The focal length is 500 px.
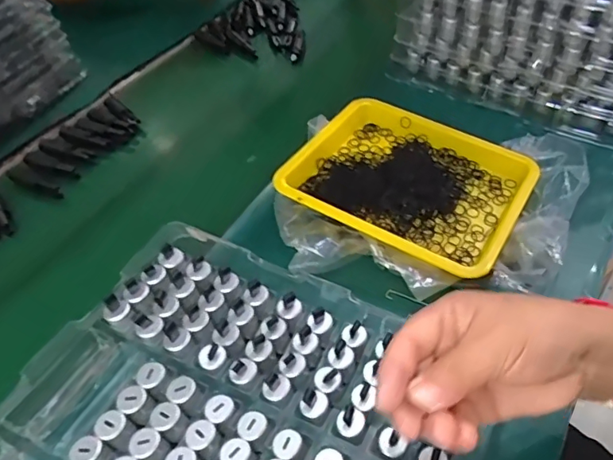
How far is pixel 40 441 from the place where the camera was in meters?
0.396

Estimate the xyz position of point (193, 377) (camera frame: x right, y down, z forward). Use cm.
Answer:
(-8.1, 11.1, 39.7)

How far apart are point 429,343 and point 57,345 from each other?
0.320m

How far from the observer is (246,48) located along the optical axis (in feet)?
2.456

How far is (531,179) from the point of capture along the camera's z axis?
478 millimetres

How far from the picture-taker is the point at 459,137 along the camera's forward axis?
0.513m

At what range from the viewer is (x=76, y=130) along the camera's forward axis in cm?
65.4

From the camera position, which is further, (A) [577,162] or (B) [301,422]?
(A) [577,162]

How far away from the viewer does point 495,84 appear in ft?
1.895

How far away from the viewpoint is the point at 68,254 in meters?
0.613

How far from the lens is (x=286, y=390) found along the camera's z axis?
37.2 cm

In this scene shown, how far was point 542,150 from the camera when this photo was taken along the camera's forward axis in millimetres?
481

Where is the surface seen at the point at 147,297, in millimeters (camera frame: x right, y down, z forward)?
(-126, 55, 443)

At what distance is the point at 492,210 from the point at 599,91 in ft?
0.618

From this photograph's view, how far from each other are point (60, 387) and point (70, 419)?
34 mm

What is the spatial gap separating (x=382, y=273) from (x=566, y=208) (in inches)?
7.48

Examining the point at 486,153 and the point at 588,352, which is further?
the point at 486,153

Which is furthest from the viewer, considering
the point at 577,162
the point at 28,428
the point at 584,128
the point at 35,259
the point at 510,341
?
the point at 35,259

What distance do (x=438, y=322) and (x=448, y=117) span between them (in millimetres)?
442

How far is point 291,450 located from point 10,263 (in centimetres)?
39.0

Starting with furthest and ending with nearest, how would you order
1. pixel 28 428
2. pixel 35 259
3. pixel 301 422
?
1. pixel 35 259
2. pixel 28 428
3. pixel 301 422

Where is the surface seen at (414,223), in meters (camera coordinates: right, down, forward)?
(0.105, -0.007, 0.463)

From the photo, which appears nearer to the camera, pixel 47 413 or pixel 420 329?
pixel 420 329
